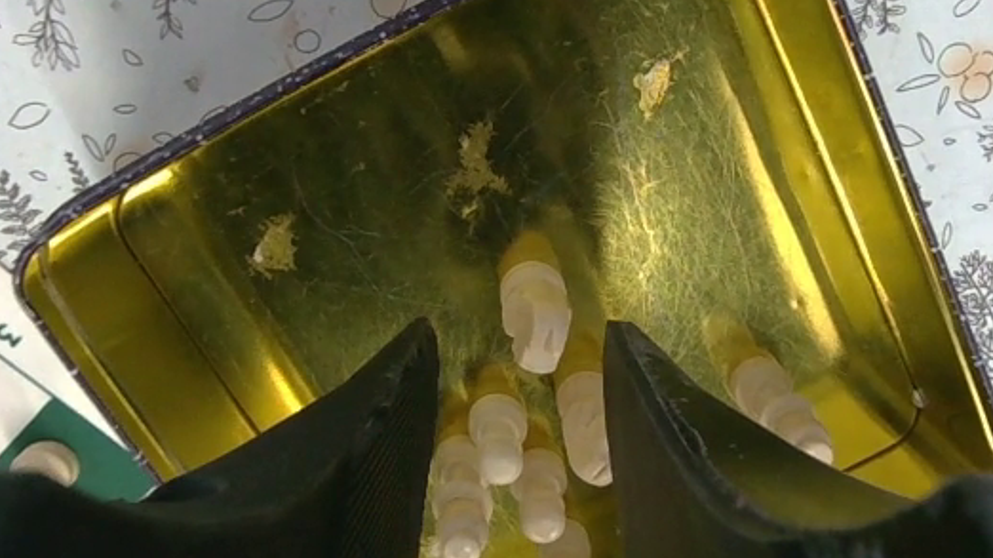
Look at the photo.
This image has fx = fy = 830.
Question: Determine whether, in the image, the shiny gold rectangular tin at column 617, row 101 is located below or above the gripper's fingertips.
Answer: above

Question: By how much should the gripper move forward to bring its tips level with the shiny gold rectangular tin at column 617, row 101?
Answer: 78 millimetres

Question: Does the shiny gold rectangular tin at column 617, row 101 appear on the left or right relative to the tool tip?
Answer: right

